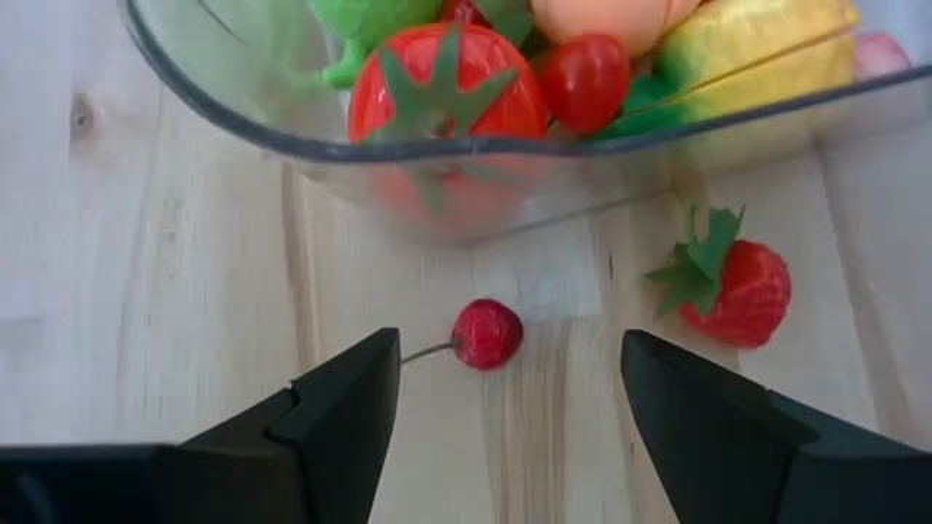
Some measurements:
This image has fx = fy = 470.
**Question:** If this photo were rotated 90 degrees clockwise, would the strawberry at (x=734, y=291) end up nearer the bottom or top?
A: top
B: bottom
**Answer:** B

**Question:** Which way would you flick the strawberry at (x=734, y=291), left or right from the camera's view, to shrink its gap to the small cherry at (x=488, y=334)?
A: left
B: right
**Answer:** A

